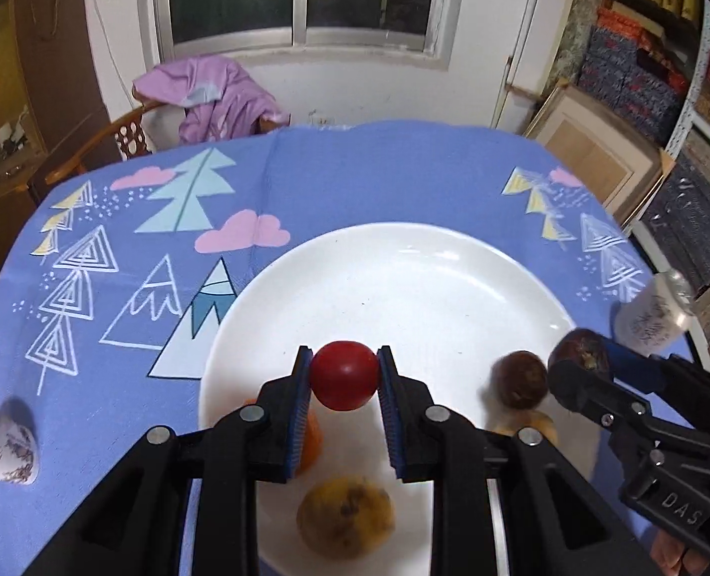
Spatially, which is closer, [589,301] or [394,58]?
[589,301]

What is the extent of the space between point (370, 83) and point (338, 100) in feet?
0.464

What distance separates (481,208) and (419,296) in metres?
0.156

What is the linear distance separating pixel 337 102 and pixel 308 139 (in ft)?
2.872

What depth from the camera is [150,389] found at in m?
0.172

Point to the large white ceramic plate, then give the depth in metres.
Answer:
(427, 270), 0.234 metres

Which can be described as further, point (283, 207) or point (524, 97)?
point (524, 97)

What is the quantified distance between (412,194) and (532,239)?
0.142m

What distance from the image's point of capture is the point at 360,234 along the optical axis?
0.225 metres

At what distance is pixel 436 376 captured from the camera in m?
0.196

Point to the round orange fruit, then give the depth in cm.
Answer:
(314, 437), 13.6 cm

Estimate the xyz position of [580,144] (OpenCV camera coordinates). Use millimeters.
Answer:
(909, -560, 887)

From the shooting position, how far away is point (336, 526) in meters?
0.105

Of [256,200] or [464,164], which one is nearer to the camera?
[256,200]

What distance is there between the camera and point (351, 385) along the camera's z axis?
0.113 m

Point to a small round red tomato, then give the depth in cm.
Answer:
(343, 374), 11.3 cm

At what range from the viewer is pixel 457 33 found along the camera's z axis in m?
0.846

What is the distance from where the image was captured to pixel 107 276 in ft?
0.719

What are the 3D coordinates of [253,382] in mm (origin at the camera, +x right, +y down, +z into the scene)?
(-60, 56, 171)

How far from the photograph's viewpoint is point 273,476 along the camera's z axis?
0.067 metres
